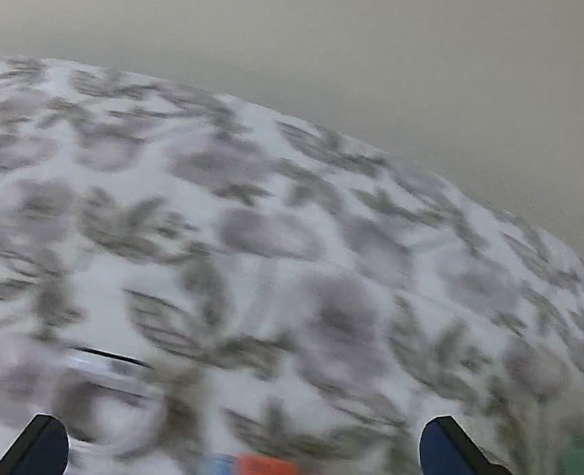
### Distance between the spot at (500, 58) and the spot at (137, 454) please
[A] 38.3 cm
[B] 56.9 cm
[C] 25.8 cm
[A] 38.3 cm

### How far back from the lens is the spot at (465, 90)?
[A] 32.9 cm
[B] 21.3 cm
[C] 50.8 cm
[A] 32.9 cm

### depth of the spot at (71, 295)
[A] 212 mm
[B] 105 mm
[A] 212 mm

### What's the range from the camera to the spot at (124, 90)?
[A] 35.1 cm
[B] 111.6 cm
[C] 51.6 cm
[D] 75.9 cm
[A] 35.1 cm

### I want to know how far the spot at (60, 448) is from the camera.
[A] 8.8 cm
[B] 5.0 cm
[A] 8.8 cm

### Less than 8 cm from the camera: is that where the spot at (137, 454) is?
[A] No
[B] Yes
[A] No

